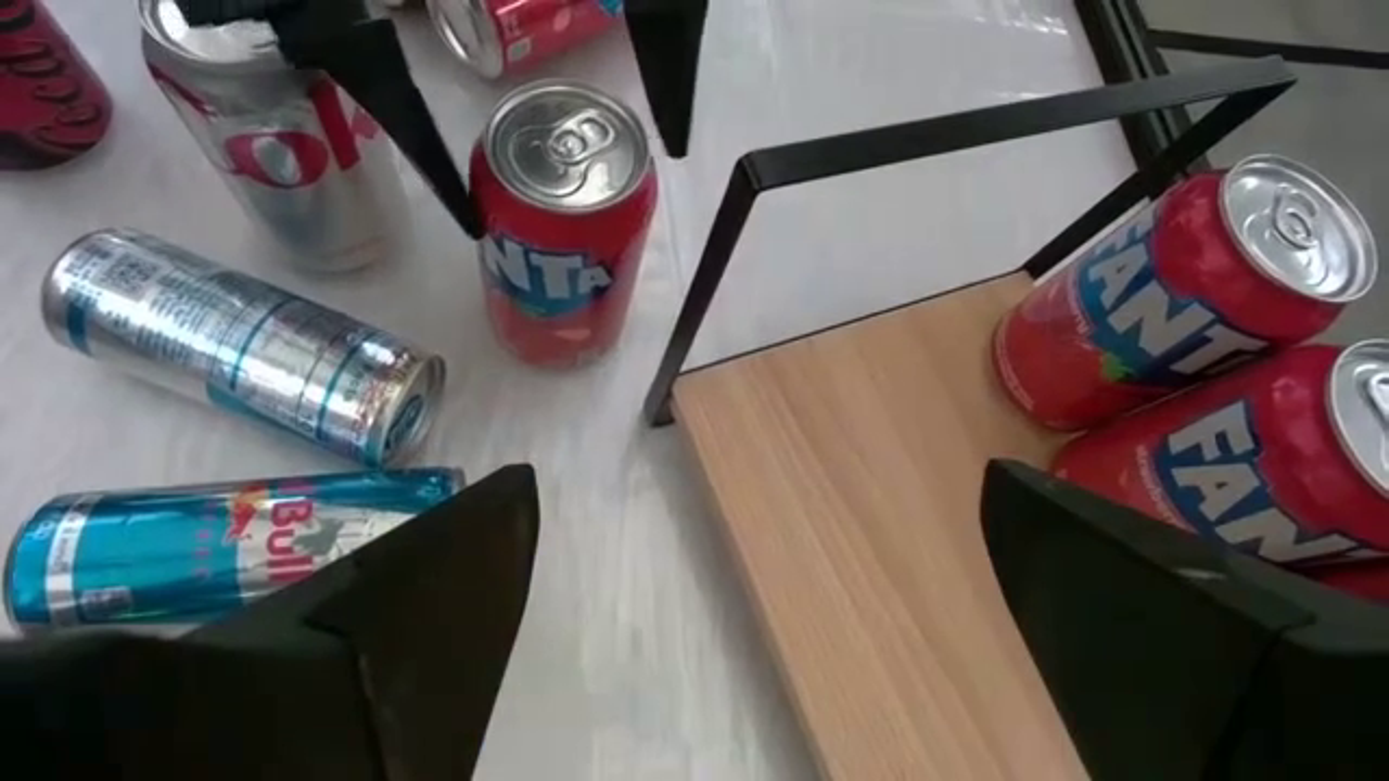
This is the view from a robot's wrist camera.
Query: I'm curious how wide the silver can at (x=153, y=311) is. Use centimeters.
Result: Approximately 4.9 cm
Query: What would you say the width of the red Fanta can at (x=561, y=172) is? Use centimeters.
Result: Approximately 5.5 cm
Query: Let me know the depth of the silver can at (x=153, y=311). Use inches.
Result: Approximately 10.1 in
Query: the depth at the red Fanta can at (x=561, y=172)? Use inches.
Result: Approximately 8.9 in
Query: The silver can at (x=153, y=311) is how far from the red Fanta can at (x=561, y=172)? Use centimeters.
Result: Approximately 16.4 cm
